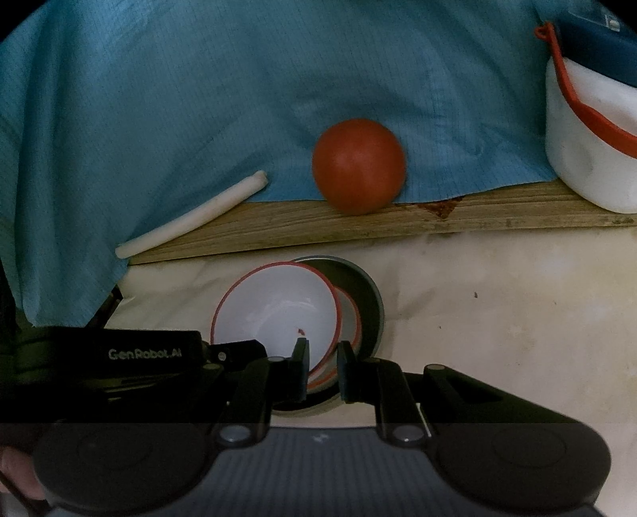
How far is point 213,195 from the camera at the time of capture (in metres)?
0.287

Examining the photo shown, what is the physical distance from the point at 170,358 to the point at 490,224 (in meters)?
0.201

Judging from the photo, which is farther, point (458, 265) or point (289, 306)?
point (458, 265)

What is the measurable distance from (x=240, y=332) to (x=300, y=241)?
0.098 metres

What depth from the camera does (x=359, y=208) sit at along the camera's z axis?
0.651ft

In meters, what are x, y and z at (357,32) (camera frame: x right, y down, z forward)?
(0.023, -0.160, 0.145)

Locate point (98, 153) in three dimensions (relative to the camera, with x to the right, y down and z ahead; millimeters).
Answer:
(-237, -126, 222)

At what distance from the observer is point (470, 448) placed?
4.5 cm

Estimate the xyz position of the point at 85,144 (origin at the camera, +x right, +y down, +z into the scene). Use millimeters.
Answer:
(-247, -133, 208)

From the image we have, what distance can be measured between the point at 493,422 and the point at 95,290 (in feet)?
1.373

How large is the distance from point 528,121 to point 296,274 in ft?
0.746

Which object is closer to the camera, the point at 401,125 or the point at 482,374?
the point at 482,374

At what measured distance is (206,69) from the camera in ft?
0.609

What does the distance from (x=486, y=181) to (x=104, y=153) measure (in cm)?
35.7

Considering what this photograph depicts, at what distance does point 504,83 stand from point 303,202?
0.201 m

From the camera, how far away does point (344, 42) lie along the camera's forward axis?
0.498ft

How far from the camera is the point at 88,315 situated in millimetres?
291

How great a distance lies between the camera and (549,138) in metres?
0.152

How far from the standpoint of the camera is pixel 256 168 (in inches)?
10.27

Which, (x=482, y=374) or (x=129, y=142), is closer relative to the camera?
(x=482, y=374)

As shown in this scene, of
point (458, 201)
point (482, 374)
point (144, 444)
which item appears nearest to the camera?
point (144, 444)

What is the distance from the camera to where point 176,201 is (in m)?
0.292

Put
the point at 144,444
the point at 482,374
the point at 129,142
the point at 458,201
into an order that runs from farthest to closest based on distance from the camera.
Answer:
1. the point at 129,142
2. the point at 458,201
3. the point at 482,374
4. the point at 144,444
